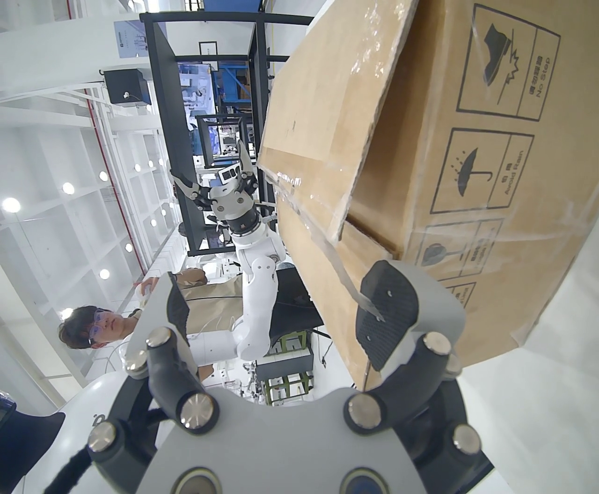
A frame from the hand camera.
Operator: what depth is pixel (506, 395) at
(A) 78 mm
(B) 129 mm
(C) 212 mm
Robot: (C)
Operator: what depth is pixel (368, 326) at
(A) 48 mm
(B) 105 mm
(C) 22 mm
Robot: (B)
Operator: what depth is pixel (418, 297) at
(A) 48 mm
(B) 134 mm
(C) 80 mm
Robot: (C)
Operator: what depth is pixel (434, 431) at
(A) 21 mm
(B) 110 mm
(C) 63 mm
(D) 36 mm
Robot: (C)
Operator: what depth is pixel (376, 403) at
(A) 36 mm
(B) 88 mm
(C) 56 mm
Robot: (C)
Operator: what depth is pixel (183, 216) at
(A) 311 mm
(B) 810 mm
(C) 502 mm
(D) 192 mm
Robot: (B)
